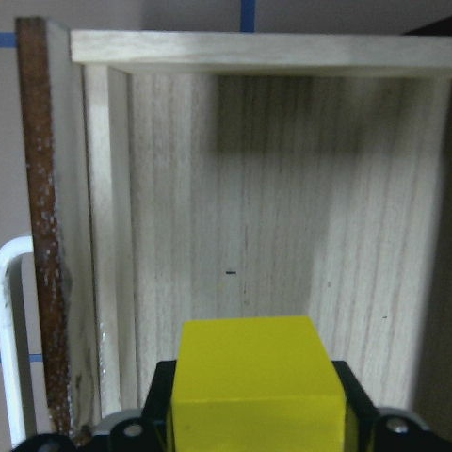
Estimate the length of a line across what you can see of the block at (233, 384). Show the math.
Physical size: about 5.0 cm
Edge pixels: (173, 384), (342, 384)
Apparent size = 342 - 173 = 169 px
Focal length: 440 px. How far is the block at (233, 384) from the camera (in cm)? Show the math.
Depth = focal length * physical size / apparent size = 440 * 5.0 / 169 = 13.0 cm
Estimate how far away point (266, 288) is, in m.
0.231
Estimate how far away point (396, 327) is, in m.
0.240
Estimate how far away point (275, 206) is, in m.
0.219
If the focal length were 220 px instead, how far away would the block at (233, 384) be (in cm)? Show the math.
Depth = focal length * physical size / apparent size = 220 * 5.0 / 169 = 6.5 cm
